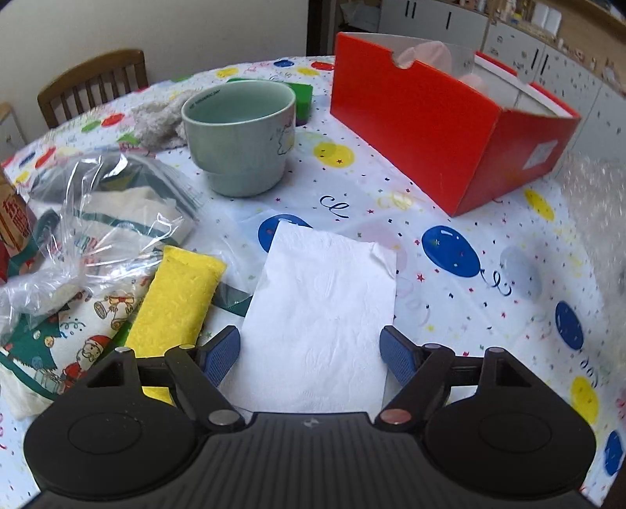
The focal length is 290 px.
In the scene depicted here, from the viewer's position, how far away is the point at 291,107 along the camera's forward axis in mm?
180

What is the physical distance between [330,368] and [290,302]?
1.74 inches

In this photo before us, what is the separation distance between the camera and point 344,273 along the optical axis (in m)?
0.180

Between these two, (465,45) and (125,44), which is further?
(465,45)

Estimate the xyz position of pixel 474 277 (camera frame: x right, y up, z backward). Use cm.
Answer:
(12.0, -1.2, -18.9)

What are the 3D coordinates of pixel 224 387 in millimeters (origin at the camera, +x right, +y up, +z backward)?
(-44, -65, -136)

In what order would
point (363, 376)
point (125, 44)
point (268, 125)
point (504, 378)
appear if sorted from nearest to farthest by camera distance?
point (504, 378) → point (363, 376) → point (268, 125) → point (125, 44)

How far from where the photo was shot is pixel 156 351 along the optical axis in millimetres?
131

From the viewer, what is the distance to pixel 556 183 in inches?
11.33

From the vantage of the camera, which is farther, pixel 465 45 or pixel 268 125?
pixel 465 45

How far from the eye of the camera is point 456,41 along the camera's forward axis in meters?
1.356

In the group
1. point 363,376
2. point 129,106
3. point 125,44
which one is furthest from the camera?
point 125,44

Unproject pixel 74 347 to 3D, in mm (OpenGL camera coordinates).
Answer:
(-131, -49, -118)

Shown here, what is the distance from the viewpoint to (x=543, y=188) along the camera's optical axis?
27.4 cm

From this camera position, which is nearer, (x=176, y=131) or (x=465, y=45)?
(x=176, y=131)

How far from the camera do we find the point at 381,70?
0.218 metres

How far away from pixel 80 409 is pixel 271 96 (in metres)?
0.237

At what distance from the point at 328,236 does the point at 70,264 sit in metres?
0.172

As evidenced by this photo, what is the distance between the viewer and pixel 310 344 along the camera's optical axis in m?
0.152

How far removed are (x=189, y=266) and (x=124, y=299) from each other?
4.8 centimetres

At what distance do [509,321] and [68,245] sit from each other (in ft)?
1.009

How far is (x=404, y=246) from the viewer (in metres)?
0.202

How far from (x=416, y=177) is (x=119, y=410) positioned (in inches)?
10.20
